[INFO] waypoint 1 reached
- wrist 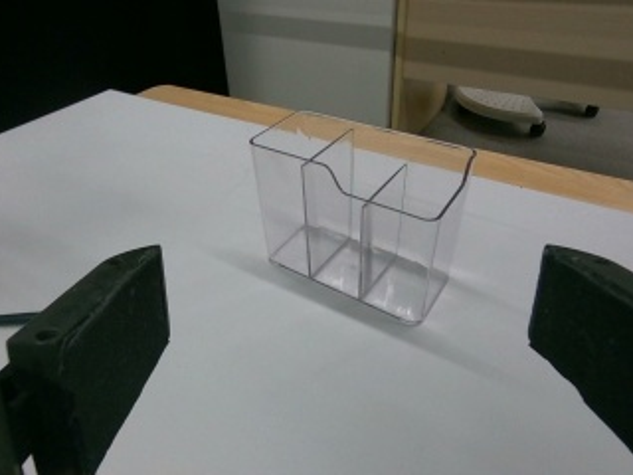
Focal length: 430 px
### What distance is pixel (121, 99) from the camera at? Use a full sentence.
Looking through the camera, pixel (121, 99) is about 0.625 m away.

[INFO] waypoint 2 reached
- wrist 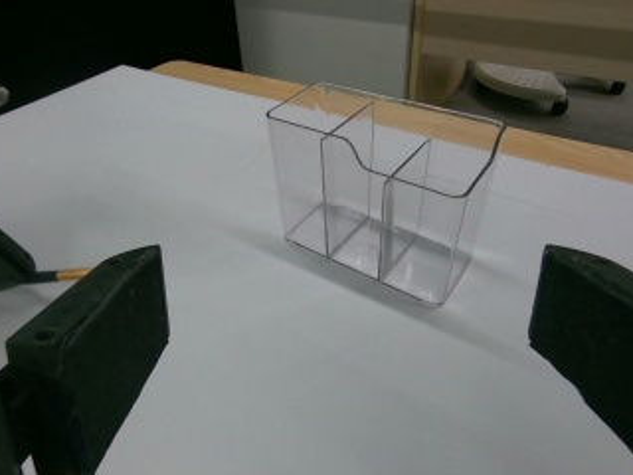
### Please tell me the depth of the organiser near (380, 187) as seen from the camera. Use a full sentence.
The organiser near (380, 187) has a depth from the camera of 0.235 m.

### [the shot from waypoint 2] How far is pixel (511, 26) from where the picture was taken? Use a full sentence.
Pixel (511, 26) lies at roughly 1.261 m from the camera.

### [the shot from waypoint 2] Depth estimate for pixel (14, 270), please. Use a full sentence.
Measured from the camera, pixel (14, 270) is 0.269 m away.

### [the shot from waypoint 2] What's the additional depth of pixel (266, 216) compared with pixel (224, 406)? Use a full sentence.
Pixel (266, 216) is farther from the camera than pixel (224, 406) by 0.122 m.

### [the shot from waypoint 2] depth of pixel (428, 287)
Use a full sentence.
Seen from the camera, pixel (428, 287) lies at a depth of 0.261 m.

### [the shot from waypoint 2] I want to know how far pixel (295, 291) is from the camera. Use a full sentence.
The distance between the camera and pixel (295, 291) comes out to 0.284 m.

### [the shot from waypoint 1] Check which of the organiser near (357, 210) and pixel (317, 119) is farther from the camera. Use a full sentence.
Between the organiser near (357, 210) and pixel (317, 119), the greater distance from the camera belongs to pixel (317, 119).

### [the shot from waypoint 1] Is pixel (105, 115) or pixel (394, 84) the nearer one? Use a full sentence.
Depth-wise, of pixel (105, 115) and pixel (394, 84), the nearer is pixel (105, 115).

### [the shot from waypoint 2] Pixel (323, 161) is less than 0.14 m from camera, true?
No.

